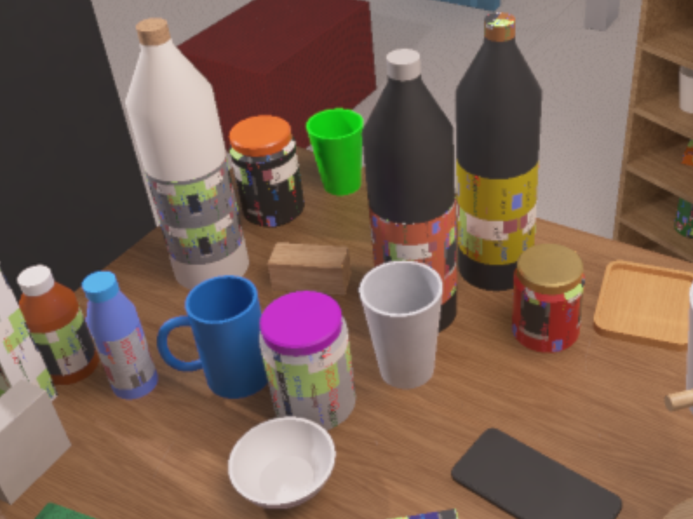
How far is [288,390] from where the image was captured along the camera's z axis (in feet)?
2.697

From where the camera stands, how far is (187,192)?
95.1 centimetres

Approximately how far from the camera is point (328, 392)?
82.5 centimetres

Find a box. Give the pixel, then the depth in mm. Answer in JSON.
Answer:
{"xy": [14, 441], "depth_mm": 817}

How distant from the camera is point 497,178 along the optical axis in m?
0.892

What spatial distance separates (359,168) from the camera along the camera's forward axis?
3.766ft

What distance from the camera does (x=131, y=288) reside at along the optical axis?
3.468 feet

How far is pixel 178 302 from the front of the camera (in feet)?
3.379

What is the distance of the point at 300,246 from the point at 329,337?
24.5cm

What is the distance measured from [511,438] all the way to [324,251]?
315 millimetres

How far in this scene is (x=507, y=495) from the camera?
2.539ft

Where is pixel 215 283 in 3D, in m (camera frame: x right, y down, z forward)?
(-0.130, 0.023, 0.892)

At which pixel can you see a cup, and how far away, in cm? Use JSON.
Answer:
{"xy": [338, 152], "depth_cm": 110.9}

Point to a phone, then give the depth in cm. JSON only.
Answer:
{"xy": [538, 492], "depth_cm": 77.3}

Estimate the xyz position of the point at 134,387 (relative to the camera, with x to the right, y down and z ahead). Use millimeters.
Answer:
(-212, 129, 912)

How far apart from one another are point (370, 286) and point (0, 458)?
0.363m
